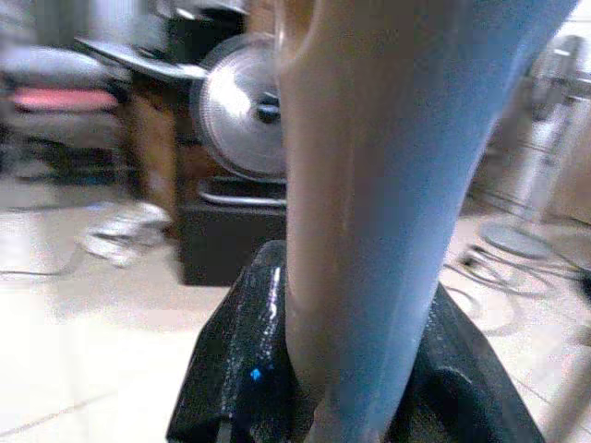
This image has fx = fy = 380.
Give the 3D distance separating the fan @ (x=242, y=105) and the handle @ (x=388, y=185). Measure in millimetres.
approx. 1115 millimetres

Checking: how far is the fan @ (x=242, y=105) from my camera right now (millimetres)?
approx. 1101 millimetres

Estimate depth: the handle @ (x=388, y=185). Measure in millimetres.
approx. 52 millimetres

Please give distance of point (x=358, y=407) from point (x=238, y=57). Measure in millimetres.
approx. 1150 millimetres

